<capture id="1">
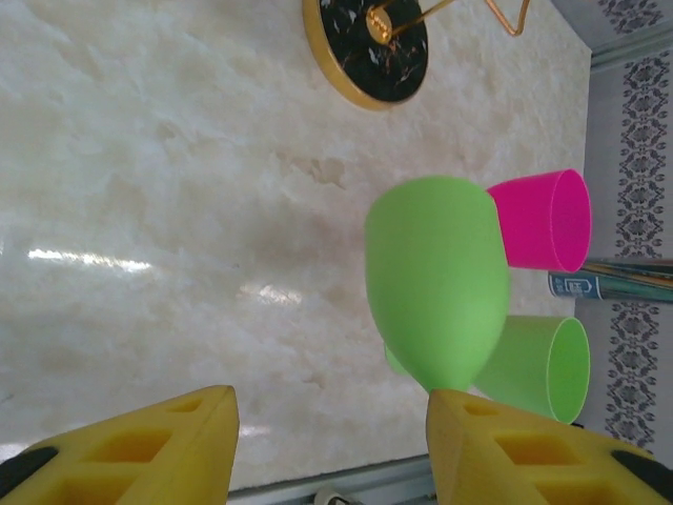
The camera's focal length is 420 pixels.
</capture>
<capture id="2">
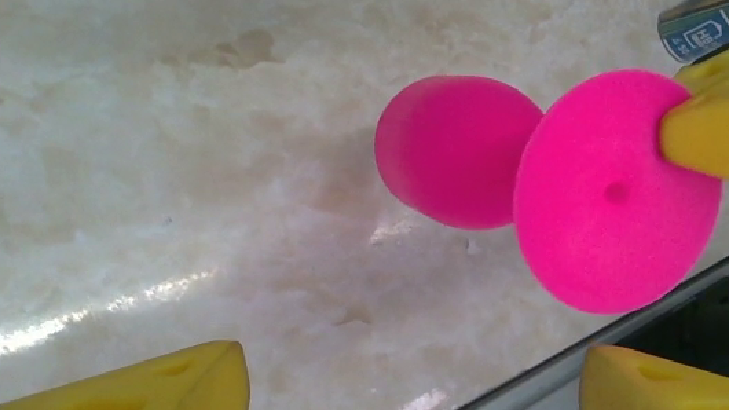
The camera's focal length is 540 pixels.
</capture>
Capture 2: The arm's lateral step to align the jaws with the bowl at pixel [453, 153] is 0.6 inches to the right.
